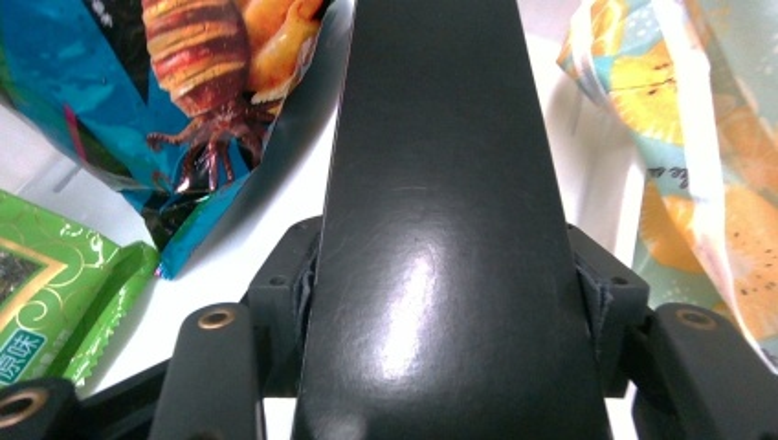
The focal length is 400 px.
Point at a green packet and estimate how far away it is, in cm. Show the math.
Pixel: (74, 277)
Edge pixels: (78, 224), (78, 384)
Size in the image = 384 - 224 = 160 px
Real size: about 4.6 cm
Depth = focal length * real size / size in the image = 400 * 4.6 / 160 = 11.5 cm
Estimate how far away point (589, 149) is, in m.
0.174
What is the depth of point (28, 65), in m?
0.087
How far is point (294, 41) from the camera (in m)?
0.130
